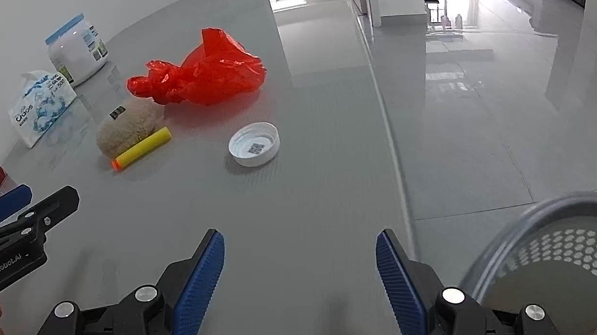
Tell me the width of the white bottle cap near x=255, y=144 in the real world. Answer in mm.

41 millimetres or so.

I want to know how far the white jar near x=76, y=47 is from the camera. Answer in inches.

About 20.4 inches from the camera.

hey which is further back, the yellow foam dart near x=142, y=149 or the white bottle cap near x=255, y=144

The yellow foam dart is deeper.

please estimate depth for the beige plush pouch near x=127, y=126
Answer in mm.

It's about 264 millimetres away.

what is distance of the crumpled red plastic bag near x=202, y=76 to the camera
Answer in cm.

Its depth is about 25.7 centimetres.

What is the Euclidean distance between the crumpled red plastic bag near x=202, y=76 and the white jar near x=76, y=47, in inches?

Best guess: 21.7 inches.

